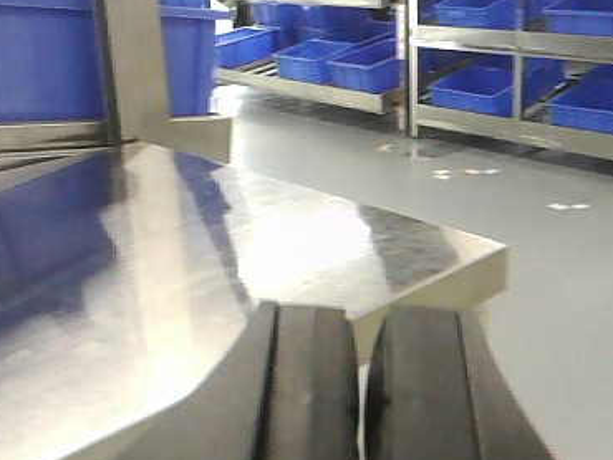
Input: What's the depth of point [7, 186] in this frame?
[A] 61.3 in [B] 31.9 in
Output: [B] 31.9 in
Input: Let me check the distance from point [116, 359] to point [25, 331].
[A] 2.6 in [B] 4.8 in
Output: [A] 2.6 in
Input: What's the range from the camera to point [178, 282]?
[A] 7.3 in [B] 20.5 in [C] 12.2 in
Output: [B] 20.5 in
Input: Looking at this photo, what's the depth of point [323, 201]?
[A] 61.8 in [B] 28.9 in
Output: [B] 28.9 in
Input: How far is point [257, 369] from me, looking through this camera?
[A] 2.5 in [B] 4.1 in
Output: [B] 4.1 in
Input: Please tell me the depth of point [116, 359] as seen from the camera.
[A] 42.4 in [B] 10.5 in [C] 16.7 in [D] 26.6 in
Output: [C] 16.7 in
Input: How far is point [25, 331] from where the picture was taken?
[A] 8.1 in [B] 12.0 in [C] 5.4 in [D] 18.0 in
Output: [D] 18.0 in
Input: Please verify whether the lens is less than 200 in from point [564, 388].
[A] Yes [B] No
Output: [A] Yes
